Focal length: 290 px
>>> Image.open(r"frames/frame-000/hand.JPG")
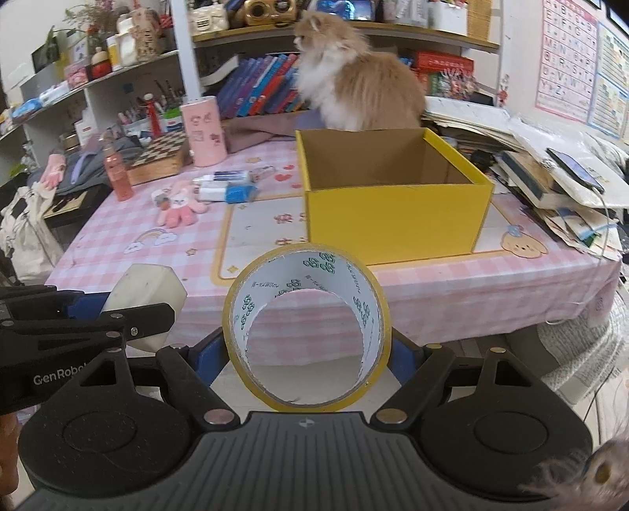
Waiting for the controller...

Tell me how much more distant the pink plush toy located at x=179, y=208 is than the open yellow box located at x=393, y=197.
19.7 centimeters
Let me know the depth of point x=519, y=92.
89.8 centimeters
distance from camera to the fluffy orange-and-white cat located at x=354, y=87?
54.6 centimeters
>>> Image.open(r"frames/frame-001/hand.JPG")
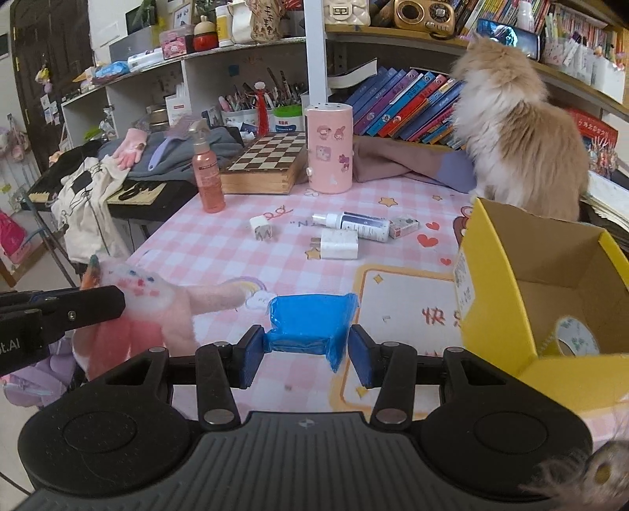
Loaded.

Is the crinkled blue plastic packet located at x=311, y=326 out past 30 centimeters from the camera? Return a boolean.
false
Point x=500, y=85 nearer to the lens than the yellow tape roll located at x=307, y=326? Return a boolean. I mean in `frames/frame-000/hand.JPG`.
false
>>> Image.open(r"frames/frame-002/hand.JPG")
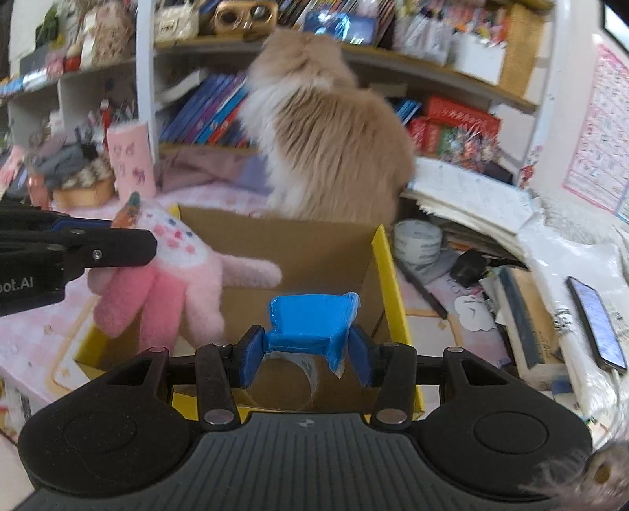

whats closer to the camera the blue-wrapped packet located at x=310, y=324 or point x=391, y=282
the blue-wrapped packet located at x=310, y=324
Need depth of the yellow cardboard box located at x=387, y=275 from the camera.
27.0 centimeters
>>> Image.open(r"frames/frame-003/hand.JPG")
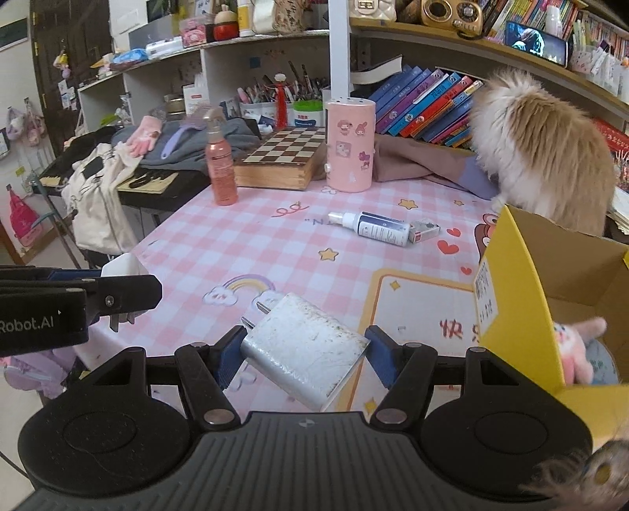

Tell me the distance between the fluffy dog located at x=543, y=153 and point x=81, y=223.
106.2 centimeters
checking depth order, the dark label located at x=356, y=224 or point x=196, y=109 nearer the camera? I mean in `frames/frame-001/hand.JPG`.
the dark label located at x=356, y=224
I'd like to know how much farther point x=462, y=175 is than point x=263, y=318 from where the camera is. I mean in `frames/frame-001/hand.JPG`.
20.4 centimeters
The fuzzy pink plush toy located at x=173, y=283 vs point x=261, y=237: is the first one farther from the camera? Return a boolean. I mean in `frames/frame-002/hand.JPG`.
false
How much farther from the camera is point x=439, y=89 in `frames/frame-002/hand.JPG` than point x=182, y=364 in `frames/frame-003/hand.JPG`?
57.8 centimeters
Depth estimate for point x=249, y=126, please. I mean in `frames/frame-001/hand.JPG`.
82.5 centimeters
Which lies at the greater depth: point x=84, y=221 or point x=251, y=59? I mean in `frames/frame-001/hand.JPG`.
point x=251, y=59
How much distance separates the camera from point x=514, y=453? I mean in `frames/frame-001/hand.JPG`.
3.8 centimeters
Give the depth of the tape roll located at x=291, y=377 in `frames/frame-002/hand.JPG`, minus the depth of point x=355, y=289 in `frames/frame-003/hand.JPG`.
-4.5 centimeters
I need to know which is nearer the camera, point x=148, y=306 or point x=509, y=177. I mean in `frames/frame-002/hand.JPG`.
point x=148, y=306
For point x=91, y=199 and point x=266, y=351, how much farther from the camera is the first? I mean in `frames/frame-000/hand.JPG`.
15.3 centimeters
